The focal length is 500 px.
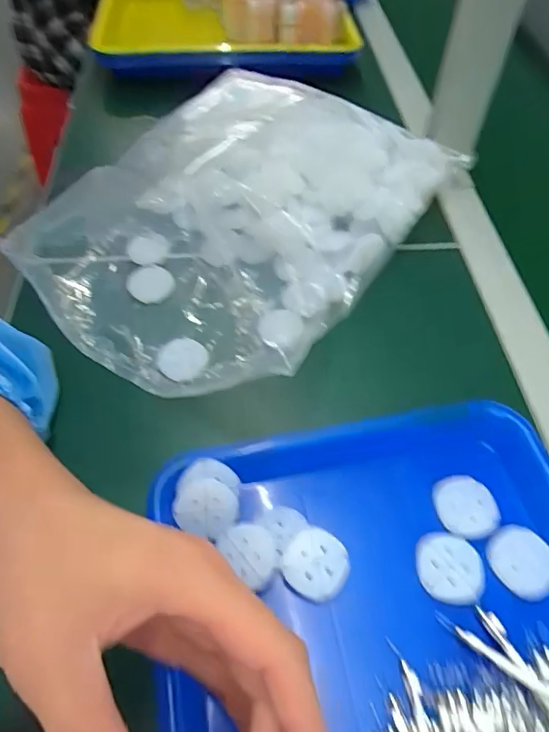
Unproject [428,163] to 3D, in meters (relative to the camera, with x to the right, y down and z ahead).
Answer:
(0.146, -0.193, 0.482)

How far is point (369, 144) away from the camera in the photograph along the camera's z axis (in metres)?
0.469

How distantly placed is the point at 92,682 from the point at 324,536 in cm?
15.1

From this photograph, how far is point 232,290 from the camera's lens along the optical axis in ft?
1.440

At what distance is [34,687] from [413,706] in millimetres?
181

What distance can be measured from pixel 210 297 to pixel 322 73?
47.9 centimetres

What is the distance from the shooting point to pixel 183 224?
0.495 m

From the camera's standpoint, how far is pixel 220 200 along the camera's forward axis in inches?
18.72

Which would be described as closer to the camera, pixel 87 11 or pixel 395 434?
pixel 395 434

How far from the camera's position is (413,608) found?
0.920ft

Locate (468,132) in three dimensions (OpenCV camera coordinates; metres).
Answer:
(0.234, -0.281, 0.609)

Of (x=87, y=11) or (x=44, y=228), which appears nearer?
(x=44, y=228)

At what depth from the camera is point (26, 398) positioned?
0.316 meters

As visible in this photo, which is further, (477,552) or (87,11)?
(87,11)

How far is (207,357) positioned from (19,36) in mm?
1200

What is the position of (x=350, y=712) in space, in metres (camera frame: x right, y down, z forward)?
(0.038, 0.173, 0.249)

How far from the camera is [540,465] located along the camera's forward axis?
31.1 cm

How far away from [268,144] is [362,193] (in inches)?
3.68

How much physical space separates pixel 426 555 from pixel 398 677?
6.5 cm

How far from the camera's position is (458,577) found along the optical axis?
284mm

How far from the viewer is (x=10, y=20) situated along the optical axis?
1.145m

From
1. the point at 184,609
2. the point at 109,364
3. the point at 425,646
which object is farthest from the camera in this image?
the point at 109,364

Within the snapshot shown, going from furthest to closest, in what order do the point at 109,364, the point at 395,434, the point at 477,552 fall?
the point at 109,364
the point at 395,434
the point at 477,552
